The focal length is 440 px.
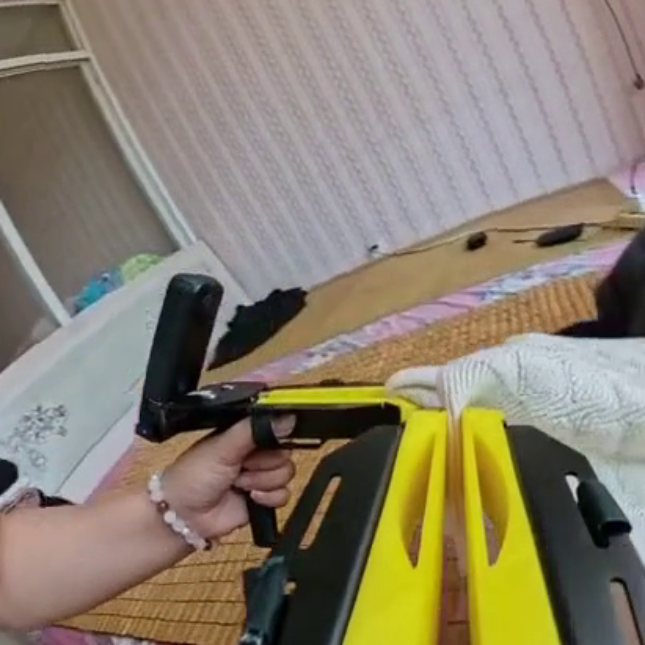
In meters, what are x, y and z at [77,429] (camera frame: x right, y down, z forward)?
(-1.040, 0.388, 1.712)

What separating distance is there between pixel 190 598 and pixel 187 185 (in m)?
2.376

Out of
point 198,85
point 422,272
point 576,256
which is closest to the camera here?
point 576,256

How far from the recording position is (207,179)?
2577 mm

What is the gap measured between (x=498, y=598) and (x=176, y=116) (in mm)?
2839

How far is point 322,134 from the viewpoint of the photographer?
2278mm

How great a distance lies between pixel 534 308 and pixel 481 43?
1579 mm

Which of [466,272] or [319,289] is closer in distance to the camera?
[466,272]

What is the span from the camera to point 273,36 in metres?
2.105

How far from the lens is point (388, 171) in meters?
2.270

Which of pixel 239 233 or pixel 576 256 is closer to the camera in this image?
pixel 576 256

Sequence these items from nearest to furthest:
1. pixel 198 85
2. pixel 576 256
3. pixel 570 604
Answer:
pixel 570 604 < pixel 576 256 < pixel 198 85

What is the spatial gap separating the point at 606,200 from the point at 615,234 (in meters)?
0.474

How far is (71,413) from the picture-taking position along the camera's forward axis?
1.726 m

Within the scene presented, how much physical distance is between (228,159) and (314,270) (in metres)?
0.810

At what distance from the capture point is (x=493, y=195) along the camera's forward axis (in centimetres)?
214.5

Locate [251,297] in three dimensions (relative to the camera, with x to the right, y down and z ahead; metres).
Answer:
(-0.440, -0.159, 2.787)

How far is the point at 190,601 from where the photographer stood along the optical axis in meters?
0.732

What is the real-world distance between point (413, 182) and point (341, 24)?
0.901 metres

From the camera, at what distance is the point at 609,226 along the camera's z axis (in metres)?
1.224

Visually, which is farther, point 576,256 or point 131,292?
point 131,292

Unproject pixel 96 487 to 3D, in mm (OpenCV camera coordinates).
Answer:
(-943, 602, 1626)

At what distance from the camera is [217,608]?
2.220 ft
